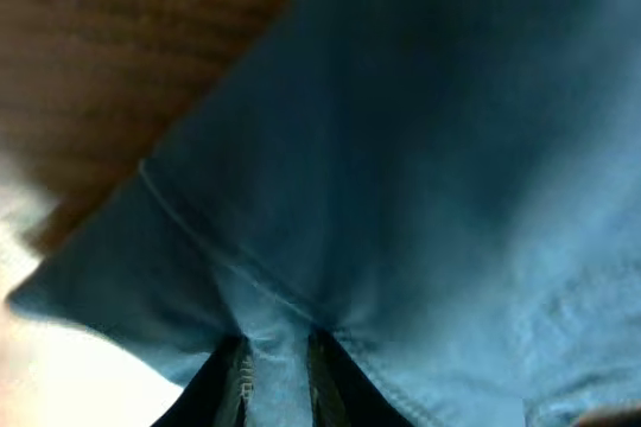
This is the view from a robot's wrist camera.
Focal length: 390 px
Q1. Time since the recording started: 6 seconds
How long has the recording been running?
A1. 6 seconds

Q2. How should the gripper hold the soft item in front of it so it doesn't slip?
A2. Pinch a fold firmly

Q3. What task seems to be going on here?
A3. The gripper seems to be handling a piece of blue cloth, perhaps to move or fold it.

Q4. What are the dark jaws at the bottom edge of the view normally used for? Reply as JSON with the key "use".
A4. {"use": "gripping and holding objects"}

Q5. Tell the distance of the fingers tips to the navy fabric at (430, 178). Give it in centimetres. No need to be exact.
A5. I estimate 6 cm.

